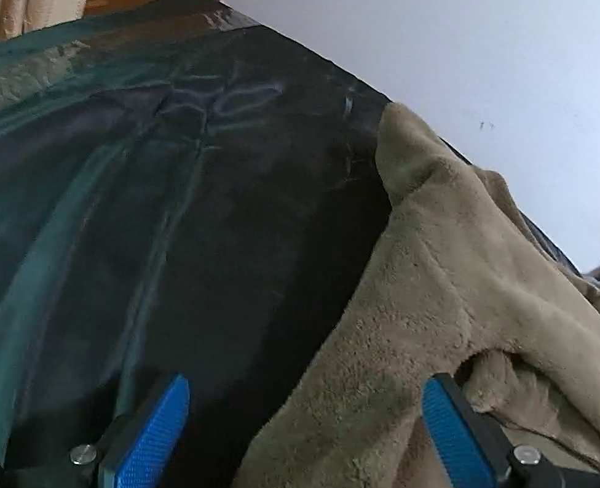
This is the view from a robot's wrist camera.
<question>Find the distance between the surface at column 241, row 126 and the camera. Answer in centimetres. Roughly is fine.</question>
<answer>20 cm.</answer>
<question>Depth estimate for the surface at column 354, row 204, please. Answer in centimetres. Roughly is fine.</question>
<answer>Roughly 20 cm from the viewpoint.</answer>
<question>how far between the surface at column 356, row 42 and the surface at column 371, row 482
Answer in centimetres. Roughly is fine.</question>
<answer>I'd say 149 cm.</answer>
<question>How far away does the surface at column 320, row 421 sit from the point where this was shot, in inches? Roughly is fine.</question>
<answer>Roughly 4 in from the viewpoint.</answer>
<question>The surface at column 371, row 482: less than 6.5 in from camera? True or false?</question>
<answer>True.</answer>
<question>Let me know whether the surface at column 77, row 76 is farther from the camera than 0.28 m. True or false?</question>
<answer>False.</answer>
